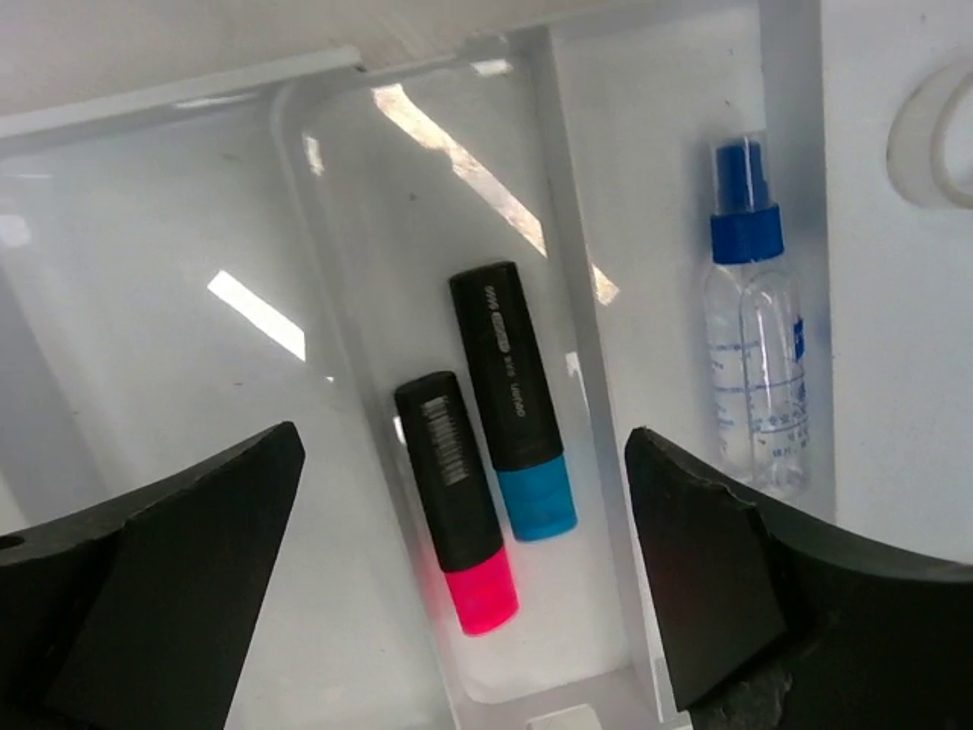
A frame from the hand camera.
(1) Pushed sideways the short way to the frame's border, which border does the tray seen at (152, 274) hit, left or right? Format: JSON
Solution: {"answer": "left"}
(2) Were the photo reflected across its vertical midline, where would the tray seen at (152, 274) end up, left or right? Format: JSON
Solution: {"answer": "right"}
